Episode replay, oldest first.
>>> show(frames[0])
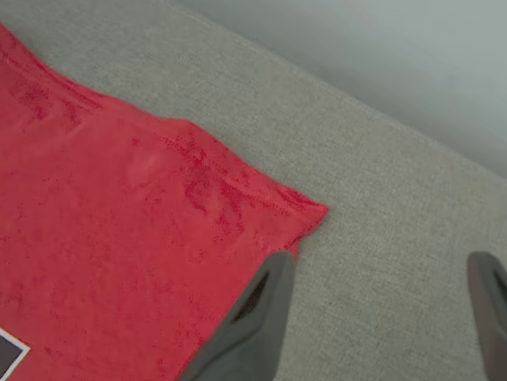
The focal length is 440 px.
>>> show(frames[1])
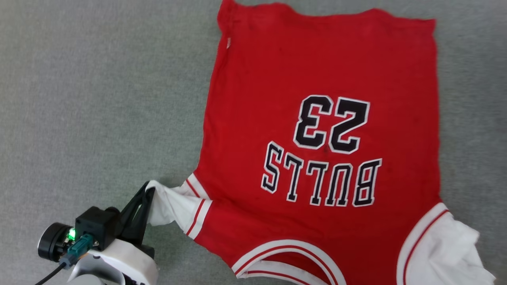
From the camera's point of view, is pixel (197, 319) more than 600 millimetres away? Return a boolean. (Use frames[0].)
False

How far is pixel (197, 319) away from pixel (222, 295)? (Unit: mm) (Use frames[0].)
Approximately 19 millimetres.

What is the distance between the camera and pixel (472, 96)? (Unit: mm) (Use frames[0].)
Pixel (472, 96) sits about 424 millimetres away.

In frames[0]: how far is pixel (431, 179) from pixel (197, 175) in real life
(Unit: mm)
Straight line: 161 millimetres.

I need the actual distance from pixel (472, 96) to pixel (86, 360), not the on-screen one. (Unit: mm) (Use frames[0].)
I get 405 millimetres.

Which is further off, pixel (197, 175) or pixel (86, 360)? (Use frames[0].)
Pixel (197, 175) is more distant.

